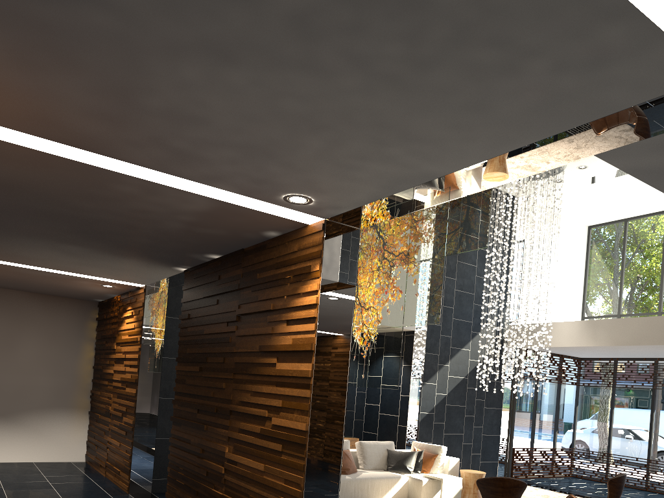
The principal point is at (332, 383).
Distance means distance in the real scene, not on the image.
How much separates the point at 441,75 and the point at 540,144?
0.72 metres

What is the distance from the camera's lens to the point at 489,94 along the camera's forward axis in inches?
84.8

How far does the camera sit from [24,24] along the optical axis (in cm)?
195

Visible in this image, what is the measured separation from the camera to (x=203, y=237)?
15.4 feet

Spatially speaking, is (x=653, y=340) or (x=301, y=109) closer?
(x=301, y=109)

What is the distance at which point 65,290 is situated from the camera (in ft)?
28.2

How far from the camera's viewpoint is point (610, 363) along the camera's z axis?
41.3 feet

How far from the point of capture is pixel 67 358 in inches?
376

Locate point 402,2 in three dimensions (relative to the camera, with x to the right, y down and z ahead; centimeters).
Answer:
(21, -115, 169)

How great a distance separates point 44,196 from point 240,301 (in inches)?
66.3

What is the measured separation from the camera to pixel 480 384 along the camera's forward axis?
34.8 ft

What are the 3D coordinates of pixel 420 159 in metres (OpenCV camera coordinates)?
(0.44, -1.12, 2.80)

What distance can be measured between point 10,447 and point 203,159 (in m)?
7.92

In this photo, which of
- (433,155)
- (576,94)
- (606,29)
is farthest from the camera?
(433,155)

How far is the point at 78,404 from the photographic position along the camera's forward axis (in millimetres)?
9661

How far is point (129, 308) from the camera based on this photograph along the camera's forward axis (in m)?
8.01

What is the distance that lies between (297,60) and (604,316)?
12463 millimetres

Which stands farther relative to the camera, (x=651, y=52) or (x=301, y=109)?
(x=301, y=109)

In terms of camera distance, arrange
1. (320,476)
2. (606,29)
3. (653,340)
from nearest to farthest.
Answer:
(606,29), (320,476), (653,340)

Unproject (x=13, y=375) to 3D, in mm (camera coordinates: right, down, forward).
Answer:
(-5176, -134, 9099)

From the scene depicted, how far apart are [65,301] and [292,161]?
7.83m

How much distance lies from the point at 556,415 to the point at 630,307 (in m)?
2.86

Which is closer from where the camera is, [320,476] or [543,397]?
[320,476]
